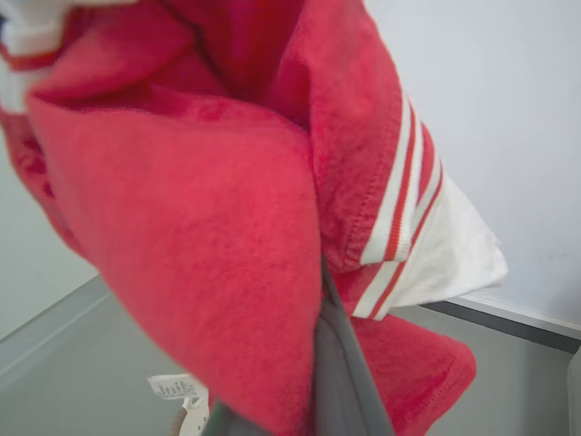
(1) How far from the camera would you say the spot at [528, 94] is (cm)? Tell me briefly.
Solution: The spot at [528, 94] sits 39.3cm from the camera.
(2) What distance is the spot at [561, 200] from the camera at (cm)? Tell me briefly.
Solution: Along the camera's viewing axis, the spot at [561, 200] is 42.6cm out.
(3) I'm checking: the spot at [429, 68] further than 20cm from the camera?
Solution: yes
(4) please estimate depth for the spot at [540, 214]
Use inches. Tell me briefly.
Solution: Seen from the camera, the spot at [540, 214] lies at a depth of 17.8in.
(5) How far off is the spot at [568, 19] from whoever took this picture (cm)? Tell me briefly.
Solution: The depth of the spot at [568, 19] is 33.7cm.
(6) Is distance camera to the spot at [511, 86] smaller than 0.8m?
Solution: yes
